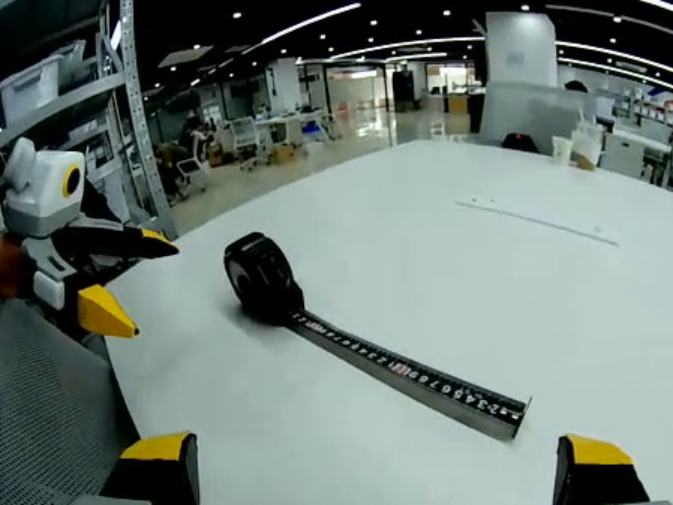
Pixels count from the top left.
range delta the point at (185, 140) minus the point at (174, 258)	4.22 m.
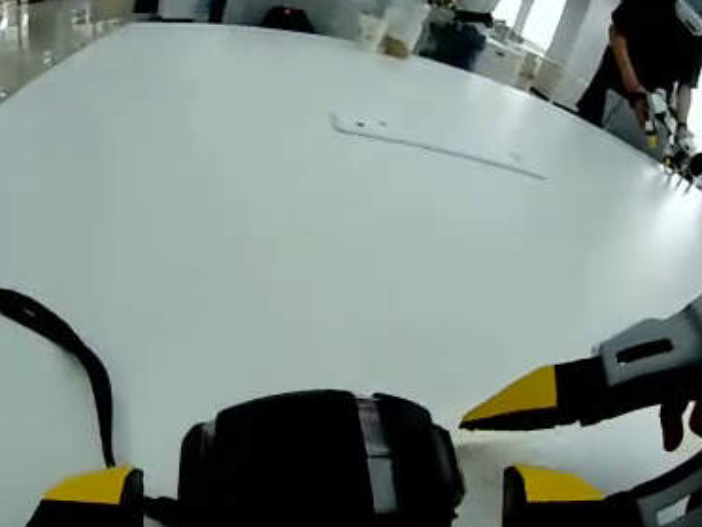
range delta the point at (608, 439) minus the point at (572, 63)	-4.41 m.
